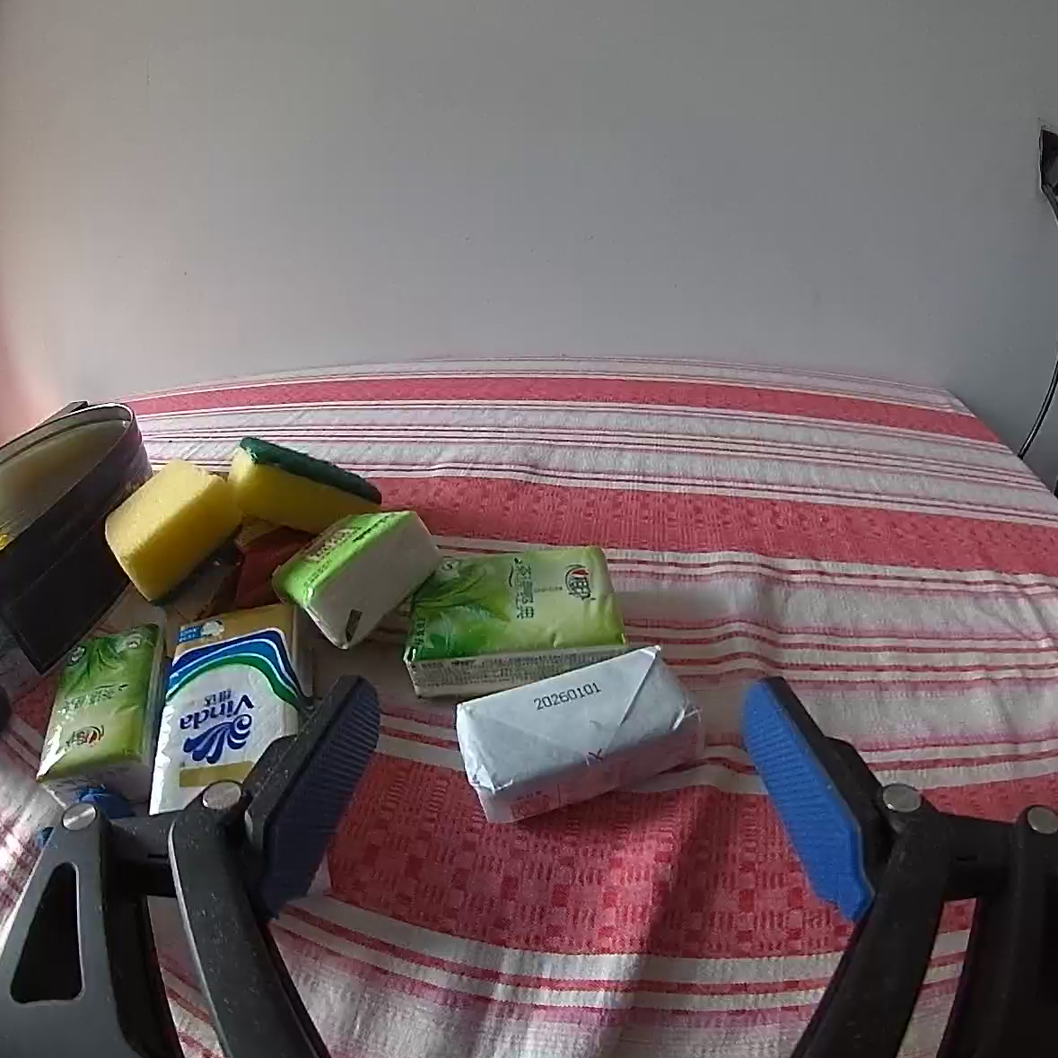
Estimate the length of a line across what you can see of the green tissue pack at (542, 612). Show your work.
Physical size ~ 6.2 cm
Edges: (408, 635), (615, 600)
Apparent size = sqrt((615 - 408)**2 + (635 - 600)**2) = 210 px
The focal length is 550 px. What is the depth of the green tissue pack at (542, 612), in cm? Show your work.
Depth = focal length * physical size / apparent size = 550 * 6.2 / 210 = 16.2 cm
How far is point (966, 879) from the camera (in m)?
0.05
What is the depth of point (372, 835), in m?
0.12
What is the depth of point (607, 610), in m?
0.16
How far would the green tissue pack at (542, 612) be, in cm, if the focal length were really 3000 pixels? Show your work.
Depth = focal length * physical size / apparent size = 3000 * 6.2 / 210 = 88.6 cm
